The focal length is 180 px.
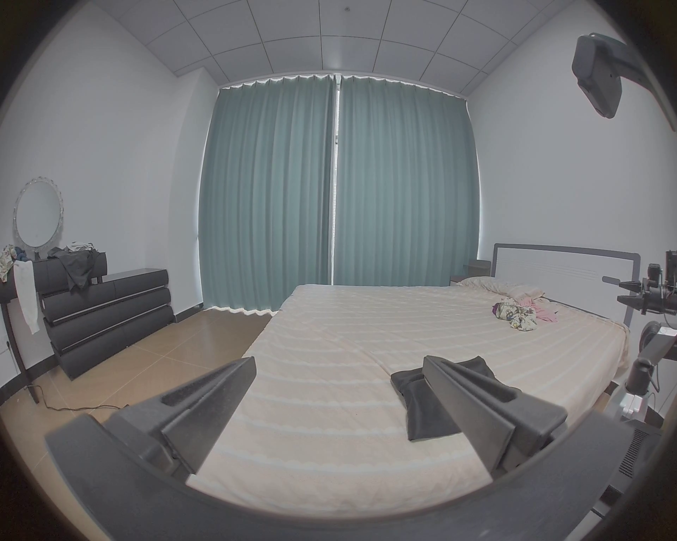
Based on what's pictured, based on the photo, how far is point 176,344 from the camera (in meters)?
1.08

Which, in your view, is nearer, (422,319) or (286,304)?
(422,319)

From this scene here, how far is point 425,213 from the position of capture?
185.0 centimetres

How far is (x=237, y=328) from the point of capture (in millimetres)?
1541

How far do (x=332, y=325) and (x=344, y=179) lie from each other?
1.55 meters

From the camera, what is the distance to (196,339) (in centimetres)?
123.0

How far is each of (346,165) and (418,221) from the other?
974 millimetres

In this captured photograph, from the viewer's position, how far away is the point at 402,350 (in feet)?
1.89

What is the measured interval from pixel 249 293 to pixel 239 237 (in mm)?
632

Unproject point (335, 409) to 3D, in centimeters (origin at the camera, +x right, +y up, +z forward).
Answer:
(-0.6, -29.8, 33.5)

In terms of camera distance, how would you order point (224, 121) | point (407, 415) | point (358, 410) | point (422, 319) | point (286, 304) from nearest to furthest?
point (407, 415), point (358, 410), point (422, 319), point (286, 304), point (224, 121)

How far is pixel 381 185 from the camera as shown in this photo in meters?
1.80

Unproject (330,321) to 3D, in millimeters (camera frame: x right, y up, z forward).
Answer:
(-33, -230, 815)

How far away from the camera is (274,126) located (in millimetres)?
1657

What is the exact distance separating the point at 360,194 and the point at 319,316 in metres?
1.41

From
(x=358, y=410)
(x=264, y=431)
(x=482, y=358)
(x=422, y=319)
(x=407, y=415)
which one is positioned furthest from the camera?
(x=422, y=319)

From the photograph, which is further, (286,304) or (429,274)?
(429,274)

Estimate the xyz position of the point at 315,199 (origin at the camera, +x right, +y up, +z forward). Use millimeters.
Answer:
(-237, 737, 1802)

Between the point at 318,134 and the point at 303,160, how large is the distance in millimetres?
353

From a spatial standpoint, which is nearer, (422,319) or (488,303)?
(422,319)

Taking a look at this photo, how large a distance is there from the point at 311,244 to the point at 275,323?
1239mm

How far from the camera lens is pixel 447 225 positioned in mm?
1883

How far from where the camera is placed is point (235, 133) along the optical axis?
1.64 meters
